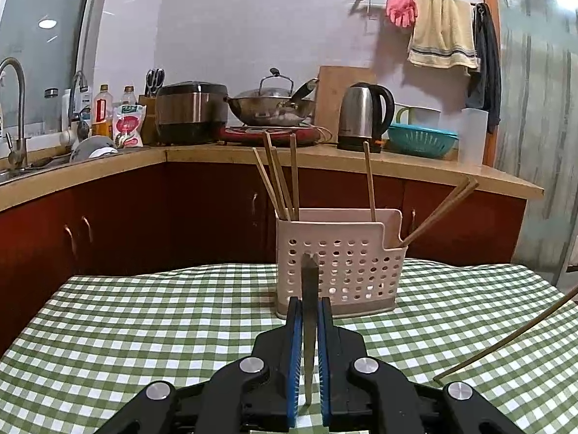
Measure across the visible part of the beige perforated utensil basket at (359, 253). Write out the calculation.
Actual size ≈ 17.6 cm
Edges: (277, 262), (402, 262)
Size in the image = 402 - 277 = 125 px
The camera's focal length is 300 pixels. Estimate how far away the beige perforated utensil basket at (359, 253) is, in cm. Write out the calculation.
Distance from the camera = focal length * actual size / size in the image = 300 * 17.6 / 125 = 42.2 cm
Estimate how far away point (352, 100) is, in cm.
89.8
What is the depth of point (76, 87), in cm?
80.7
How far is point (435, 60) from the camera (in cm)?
100.2
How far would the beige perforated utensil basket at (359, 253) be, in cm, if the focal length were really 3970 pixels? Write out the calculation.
Distance from the camera = focal length * actual size / size in the image = 3970 * 17.6 / 125 = 559.0 cm
